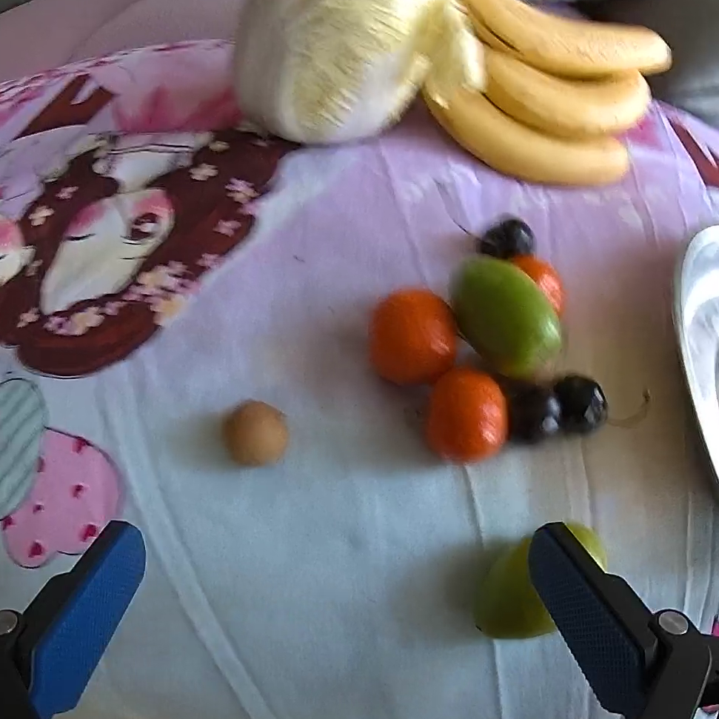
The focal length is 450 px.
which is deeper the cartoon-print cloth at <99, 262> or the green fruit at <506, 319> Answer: the cartoon-print cloth
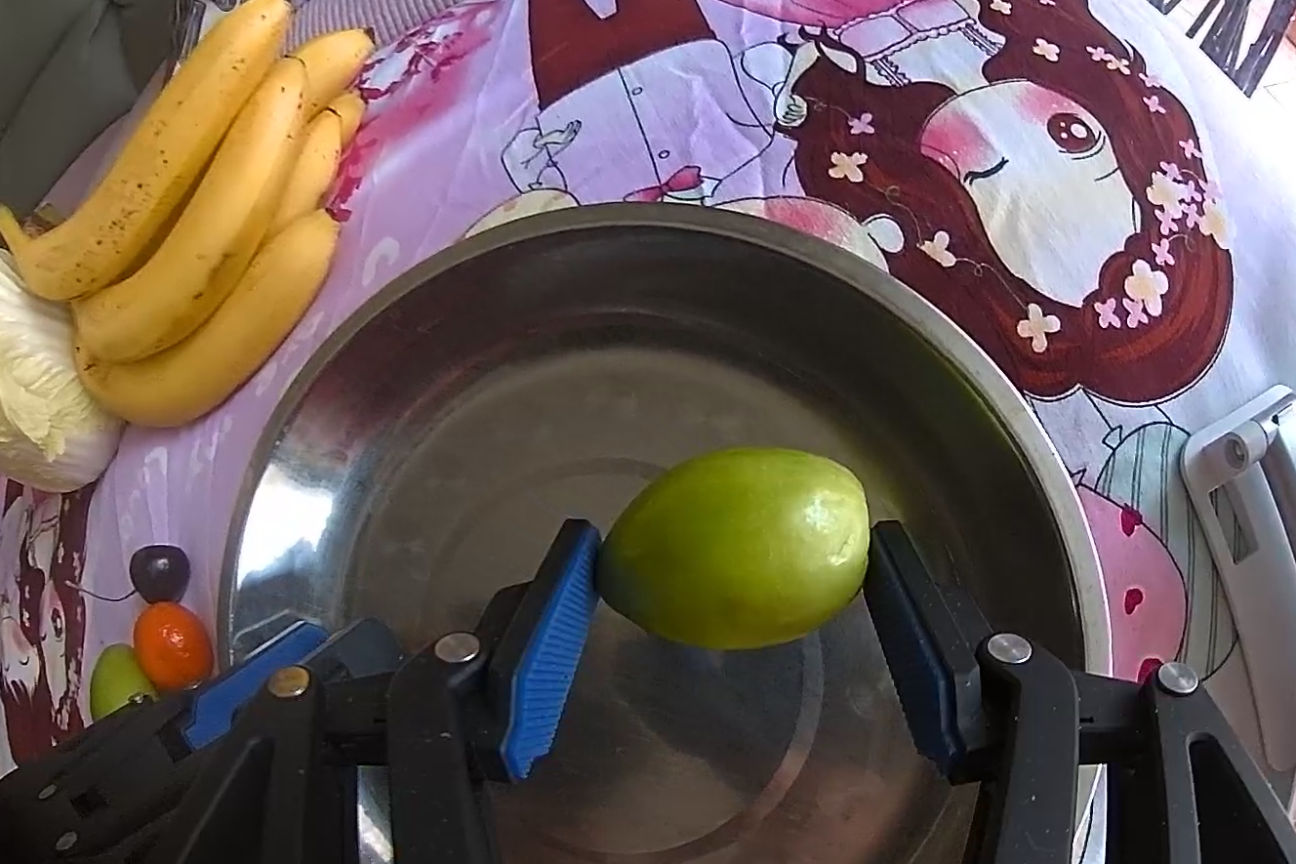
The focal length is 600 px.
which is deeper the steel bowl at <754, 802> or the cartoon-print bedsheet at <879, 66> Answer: the cartoon-print bedsheet
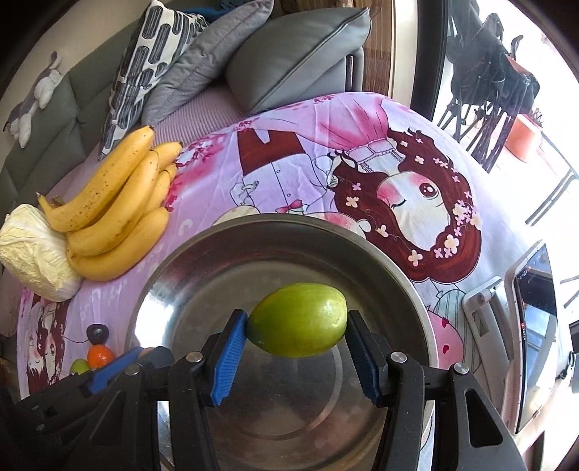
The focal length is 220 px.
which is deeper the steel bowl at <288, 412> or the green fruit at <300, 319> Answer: the steel bowl
